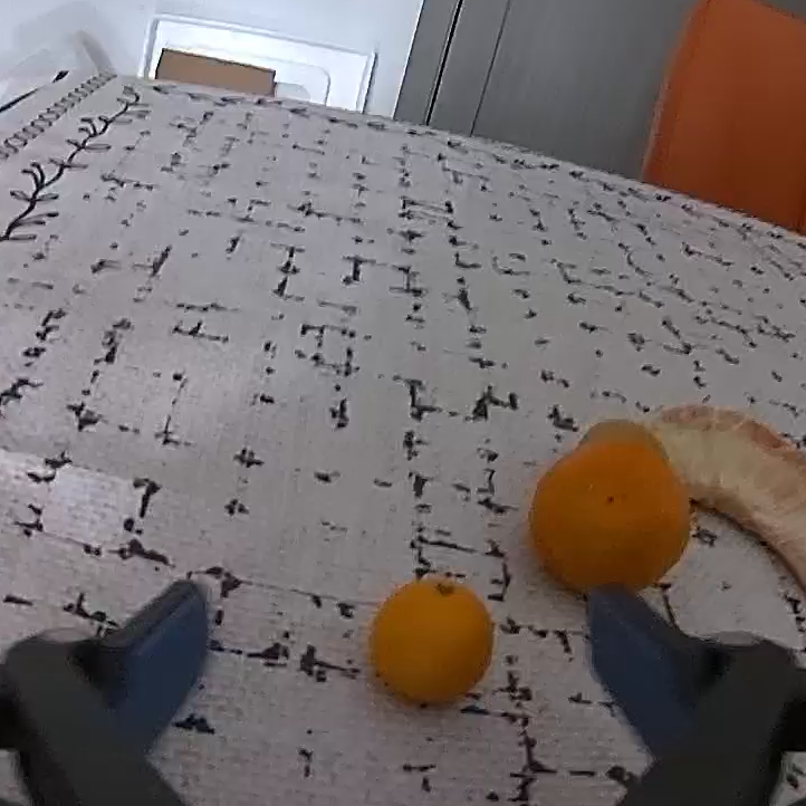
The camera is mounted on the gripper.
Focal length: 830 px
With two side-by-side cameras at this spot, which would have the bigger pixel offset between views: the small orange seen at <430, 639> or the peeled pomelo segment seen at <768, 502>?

The small orange

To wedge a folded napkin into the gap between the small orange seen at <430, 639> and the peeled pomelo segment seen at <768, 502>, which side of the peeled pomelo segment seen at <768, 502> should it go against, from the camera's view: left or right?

Left

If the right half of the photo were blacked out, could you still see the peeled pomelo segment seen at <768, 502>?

No

